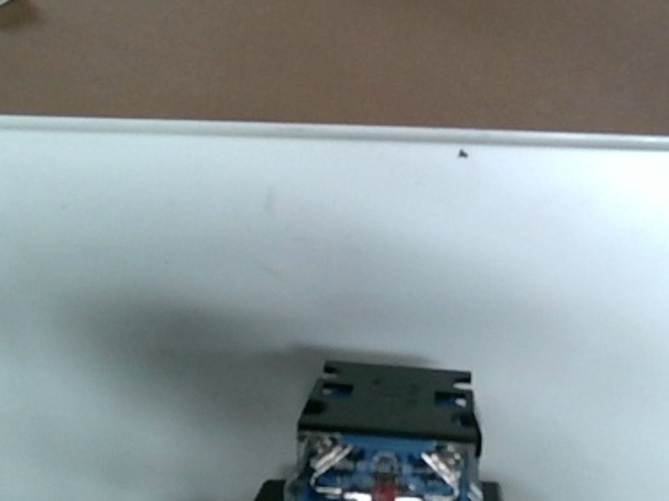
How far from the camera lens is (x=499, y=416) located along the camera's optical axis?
0.497 feet

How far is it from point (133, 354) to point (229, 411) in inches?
1.03

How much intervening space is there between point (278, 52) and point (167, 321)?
0.261 metres

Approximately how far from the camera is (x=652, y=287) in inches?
5.41

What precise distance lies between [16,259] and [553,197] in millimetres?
119

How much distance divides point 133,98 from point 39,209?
269 mm

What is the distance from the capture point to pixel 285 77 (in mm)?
391

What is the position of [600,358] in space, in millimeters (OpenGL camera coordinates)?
(59, -24, -145)

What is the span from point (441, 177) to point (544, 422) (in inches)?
2.39

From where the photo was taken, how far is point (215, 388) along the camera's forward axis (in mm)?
164

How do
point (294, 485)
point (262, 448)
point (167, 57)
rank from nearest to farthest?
point (294, 485)
point (262, 448)
point (167, 57)

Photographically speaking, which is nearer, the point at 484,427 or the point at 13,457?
the point at 484,427

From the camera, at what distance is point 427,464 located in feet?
0.418

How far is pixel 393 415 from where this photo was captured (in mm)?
135

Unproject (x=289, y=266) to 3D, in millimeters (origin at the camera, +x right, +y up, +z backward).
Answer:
(-9, -4, -153)

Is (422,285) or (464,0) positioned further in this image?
(464,0)

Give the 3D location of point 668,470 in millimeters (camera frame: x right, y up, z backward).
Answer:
(77, -51, -148)

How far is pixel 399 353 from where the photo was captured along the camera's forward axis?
0.520ft

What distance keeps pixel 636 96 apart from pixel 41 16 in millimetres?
338

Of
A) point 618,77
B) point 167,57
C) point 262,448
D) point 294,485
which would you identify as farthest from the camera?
point 167,57

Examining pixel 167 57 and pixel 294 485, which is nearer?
pixel 294 485

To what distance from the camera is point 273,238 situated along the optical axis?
0.152 metres

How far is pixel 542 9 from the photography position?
0.357m
